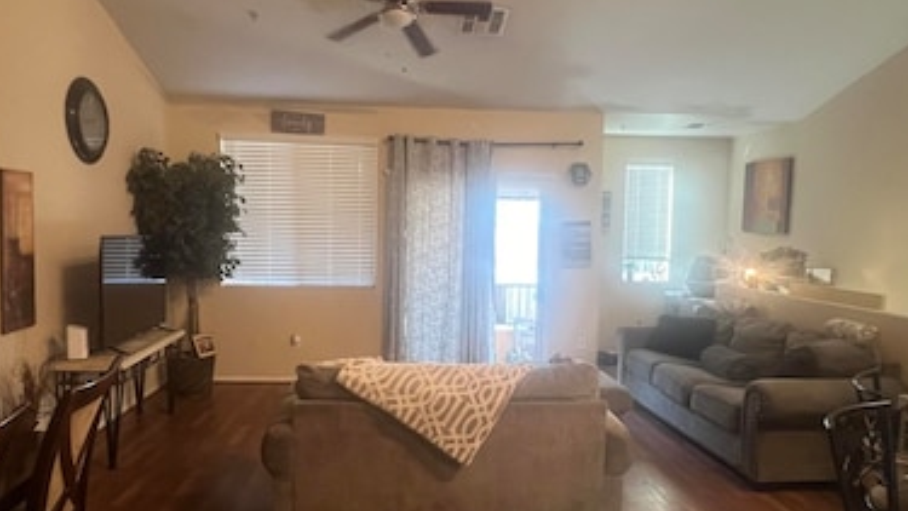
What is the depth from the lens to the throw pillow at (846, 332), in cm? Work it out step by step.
Edge pixels: (823, 325), (876, 336)
Physical size across the line of sight ≈ 36.1 cm
Size in pixels = √((876 - 823)² + (336 - 325)²) = 54 px
Focal length ≈ 630 px
Distance = focal length · physical size / size in pixels = 630 · 36.1 / 54 = 421.2 cm
